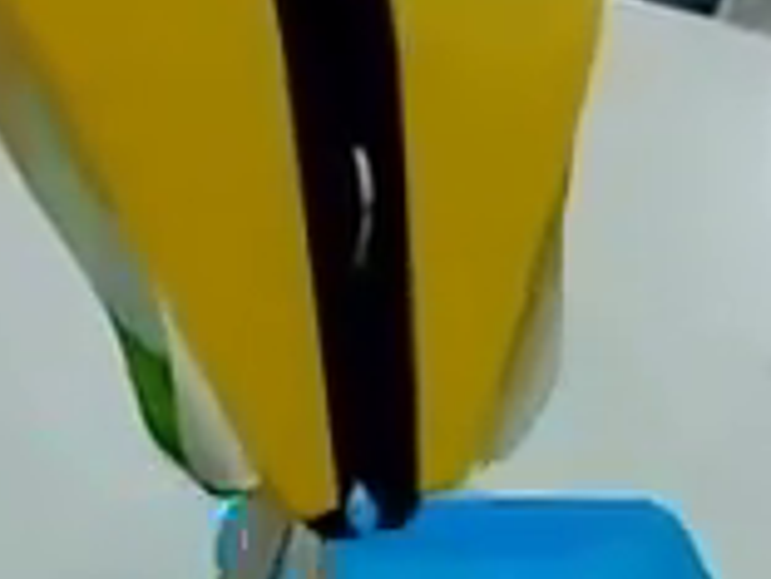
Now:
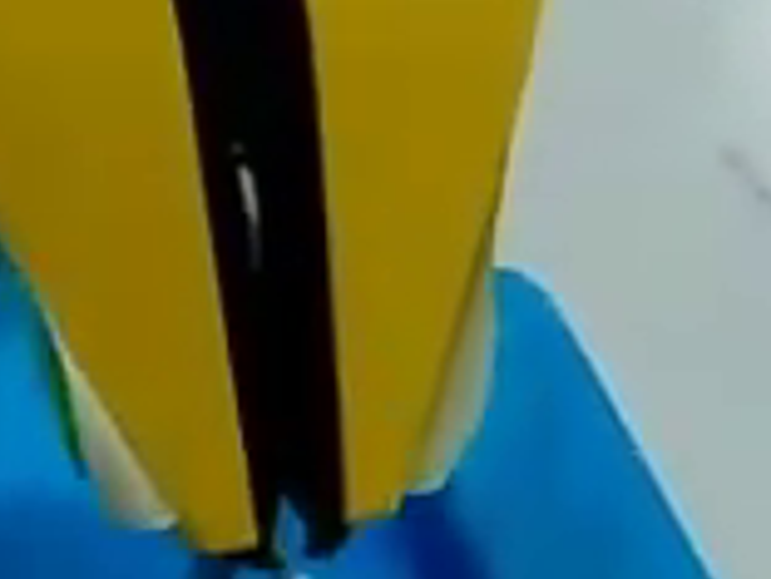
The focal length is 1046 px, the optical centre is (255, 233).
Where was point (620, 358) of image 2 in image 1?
[701, 550]
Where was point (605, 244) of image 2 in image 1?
[691, 449]
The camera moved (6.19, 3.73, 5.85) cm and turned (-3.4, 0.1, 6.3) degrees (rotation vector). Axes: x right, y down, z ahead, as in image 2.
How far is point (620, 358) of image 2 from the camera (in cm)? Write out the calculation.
Match in image 1: (701, 550)
Lens distortion: too large to triangulate
Depth ≈ 26.4 cm
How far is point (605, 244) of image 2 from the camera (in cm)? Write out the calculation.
Match in image 1: (691, 449)
Lens distortion: too large to triangulate
Depth ≈ 30.5 cm
